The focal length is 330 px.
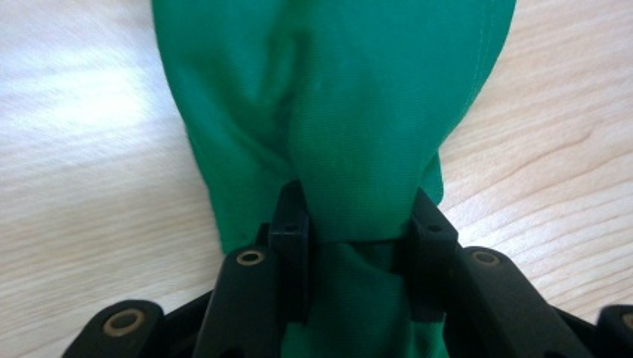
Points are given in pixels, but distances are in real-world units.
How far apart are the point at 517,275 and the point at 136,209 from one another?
4.56 inches

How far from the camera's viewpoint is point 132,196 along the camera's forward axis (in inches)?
4.50

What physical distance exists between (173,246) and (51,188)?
45 mm

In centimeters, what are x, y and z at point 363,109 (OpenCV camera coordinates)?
(1.2, -1.8, 8.2)

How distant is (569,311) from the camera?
0.496ft

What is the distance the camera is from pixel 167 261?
0.116m

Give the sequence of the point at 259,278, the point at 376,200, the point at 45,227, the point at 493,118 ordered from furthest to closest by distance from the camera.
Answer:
1. the point at 493,118
2. the point at 45,227
3. the point at 376,200
4. the point at 259,278

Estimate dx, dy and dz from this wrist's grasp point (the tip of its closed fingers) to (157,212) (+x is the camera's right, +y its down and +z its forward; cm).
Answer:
(-6.7, 0.4, 0.2)

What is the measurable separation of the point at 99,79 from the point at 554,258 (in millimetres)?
206

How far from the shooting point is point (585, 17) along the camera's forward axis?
0.159 meters

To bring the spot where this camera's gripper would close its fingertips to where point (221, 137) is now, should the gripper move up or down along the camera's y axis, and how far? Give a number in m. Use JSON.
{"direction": "up", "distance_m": 0.019}

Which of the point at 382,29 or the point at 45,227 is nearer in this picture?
the point at 382,29

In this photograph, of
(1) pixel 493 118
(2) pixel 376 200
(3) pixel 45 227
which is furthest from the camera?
(1) pixel 493 118

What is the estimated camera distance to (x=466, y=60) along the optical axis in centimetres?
8.9

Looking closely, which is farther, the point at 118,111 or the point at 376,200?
the point at 118,111

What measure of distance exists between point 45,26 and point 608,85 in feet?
0.800

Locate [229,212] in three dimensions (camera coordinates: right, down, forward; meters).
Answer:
(-0.026, 0.010, 0.095)

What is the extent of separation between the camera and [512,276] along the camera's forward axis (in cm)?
6.2

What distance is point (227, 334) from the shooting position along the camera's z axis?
4.9 cm

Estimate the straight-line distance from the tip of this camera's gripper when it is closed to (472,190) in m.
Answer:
0.066

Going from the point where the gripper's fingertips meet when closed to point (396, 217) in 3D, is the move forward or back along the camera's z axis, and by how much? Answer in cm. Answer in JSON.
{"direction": "back", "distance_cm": 2.9}

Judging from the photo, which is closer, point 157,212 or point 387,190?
point 387,190

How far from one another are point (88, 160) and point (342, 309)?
99mm

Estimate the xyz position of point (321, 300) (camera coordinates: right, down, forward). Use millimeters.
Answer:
(1, 31, 84)

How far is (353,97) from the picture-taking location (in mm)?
82

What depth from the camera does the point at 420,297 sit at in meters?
0.077

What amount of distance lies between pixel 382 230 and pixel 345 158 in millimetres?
21
